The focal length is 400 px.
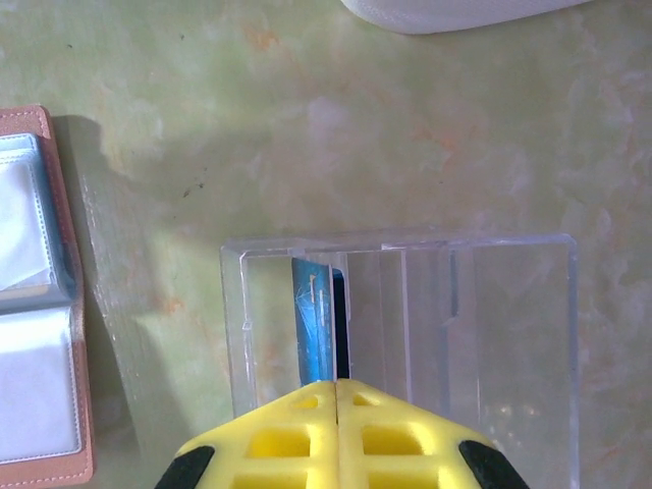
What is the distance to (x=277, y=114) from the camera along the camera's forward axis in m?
0.171

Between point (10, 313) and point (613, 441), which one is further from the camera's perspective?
point (613, 441)

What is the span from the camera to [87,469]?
16.4 cm

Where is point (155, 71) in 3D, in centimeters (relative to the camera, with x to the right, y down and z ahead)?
(-7.5, -7.4, 16.9)

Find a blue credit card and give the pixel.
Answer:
(316, 321)

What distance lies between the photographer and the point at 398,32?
0.554 feet

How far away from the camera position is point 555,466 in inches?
7.31

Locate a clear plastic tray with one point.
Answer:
(490, 307)

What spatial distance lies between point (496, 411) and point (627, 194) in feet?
0.378

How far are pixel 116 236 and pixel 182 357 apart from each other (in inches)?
2.40

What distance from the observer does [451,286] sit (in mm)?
178

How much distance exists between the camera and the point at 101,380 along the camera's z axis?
7.01 inches

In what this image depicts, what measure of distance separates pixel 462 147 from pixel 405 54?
47 millimetres

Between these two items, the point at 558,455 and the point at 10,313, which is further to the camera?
the point at 558,455

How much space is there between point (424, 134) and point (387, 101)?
2.2cm

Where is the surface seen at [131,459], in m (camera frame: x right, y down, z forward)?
(-0.091, 0.099, 0.181)

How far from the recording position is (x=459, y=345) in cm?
18.0

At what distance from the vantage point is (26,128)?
0.534 feet
